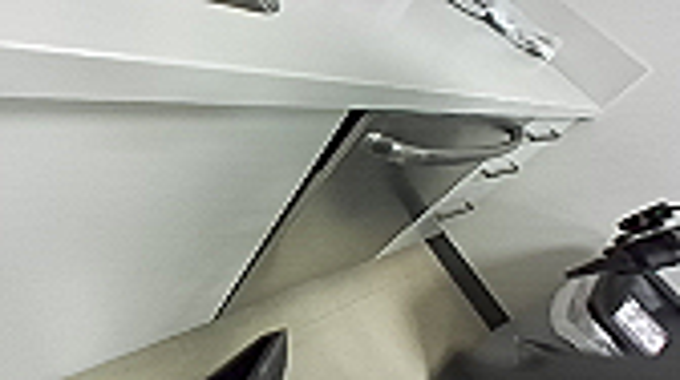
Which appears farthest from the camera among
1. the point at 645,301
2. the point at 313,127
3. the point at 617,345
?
the point at 645,301

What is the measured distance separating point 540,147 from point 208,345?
127.3 cm

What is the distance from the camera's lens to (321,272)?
44.70 inches

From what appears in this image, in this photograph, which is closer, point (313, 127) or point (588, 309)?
point (313, 127)

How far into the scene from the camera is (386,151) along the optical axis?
1.769ft

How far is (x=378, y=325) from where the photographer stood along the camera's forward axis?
1.345 meters

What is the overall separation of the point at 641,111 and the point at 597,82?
15.7 cm

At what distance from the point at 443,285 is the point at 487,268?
0.692 ft

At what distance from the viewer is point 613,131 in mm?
1209

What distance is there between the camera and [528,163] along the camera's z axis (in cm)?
139.0

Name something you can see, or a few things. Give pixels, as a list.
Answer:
- horizontal bar handle (435,155)
- dishwasher (378,208)
- white countertop (305,86)

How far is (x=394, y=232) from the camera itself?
3.937ft

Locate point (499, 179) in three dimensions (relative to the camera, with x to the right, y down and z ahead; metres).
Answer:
(0.611, -0.040, 1.400)

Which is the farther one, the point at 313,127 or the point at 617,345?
the point at 617,345

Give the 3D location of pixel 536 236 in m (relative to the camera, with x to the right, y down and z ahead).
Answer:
(0.762, 0.179, 1.423)

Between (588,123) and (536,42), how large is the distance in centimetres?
34.5

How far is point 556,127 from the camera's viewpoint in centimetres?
119.3

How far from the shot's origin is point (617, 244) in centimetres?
69.0
